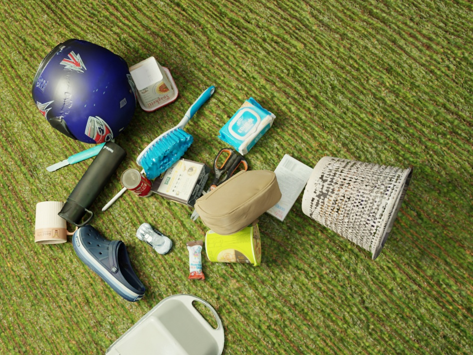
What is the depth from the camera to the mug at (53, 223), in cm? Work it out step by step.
Edge pixels: (54, 201), (54, 244)
Physical span parallel to the image plane ≈ 11.9 cm
Apparent span = 244 - 201 = 43 px
Focal length ≈ 450 px
Depth = focal length * physical span / apparent span = 450 * 11.9 / 43 = 124.5 cm
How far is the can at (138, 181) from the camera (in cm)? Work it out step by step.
Edge pixels: (122, 173), (150, 193)
Physical span parallel to the image plane ≈ 9.0 cm
Apparent span = sqrt((150 - 122)^2 + (193 - 173)^2) = 34 px
Depth = focal length * physical span / apparent span = 450 * 9.0 / 34 = 119.1 cm
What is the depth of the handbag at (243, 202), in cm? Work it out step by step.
Edge pixels: (203, 223), (275, 175)
Physical span parallel to the image plane ≈ 20.8 cm
Apparent span = sqrt((275 - 203)^2 + (223 - 175)^2) = 87 px
Depth = focal length * physical span / apparent span = 450 * 20.8 / 87 = 107.6 cm
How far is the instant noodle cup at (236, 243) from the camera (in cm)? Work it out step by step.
Edge pixels: (204, 243), (261, 243)
Physical span parallel to the image plane ≈ 14.0 cm
Apparent span = 261 - 204 = 57 px
Depth = focal length * physical span / apparent span = 450 * 14.0 / 57 = 110.5 cm
